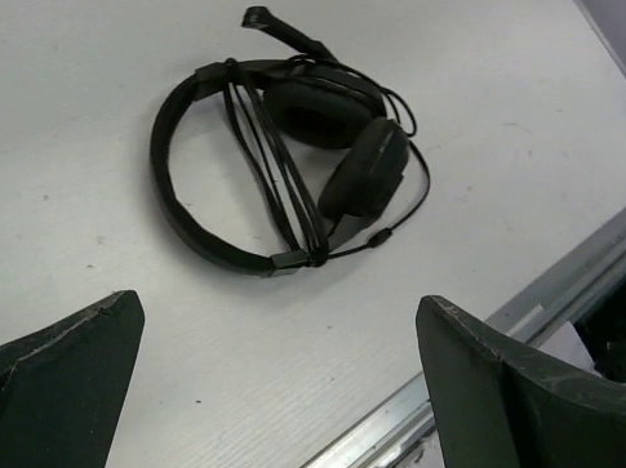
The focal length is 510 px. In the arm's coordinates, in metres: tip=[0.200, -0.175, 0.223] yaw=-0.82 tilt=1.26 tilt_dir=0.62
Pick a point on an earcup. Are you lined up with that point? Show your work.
Earcup: at (360, 188)
Going straight down, the gripper lands at: (166, 374)
Gap right in the image ≈ 0.112 m
Gap up in the image ≈ 0.126 m
Image right, in the arm's axes = (cos(yaw), sin(yaw)) = (cos(-0.82), sin(-0.82)) = (0.682, -0.731)
Image up, in the arm's axes = (-sin(yaw), cos(yaw)) = (0.731, 0.682)
Move = gap right × image right + gap up × image up = 0.112 × (0.682, -0.731) + 0.126 × (0.731, 0.682) = (0.168, 0.004) m
Goal = tip + move = (0.200, -0.175) + (0.168, 0.004) = (0.368, -0.171) m
Distance to move = √(0.168² + 0.004²) = 0.168 m
Lined up (within 0.02 m)? 0.168 ≥ 0.02, so no
